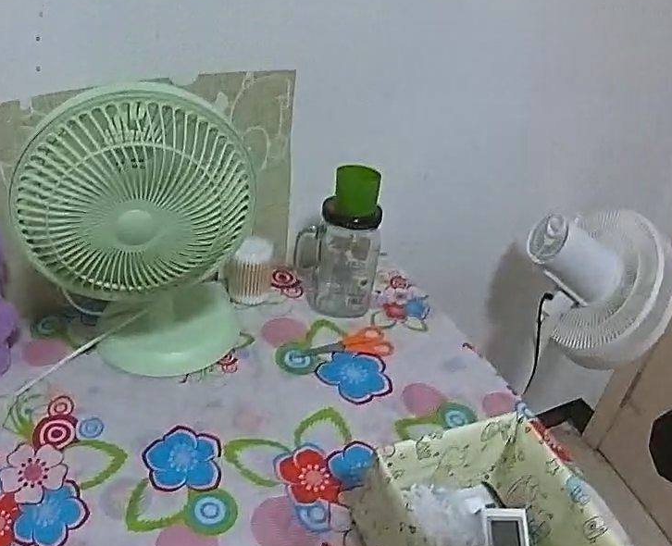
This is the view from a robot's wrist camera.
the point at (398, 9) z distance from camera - 27 in
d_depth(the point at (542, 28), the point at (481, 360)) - 5 in
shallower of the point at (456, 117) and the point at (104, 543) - The point at (104, 543)
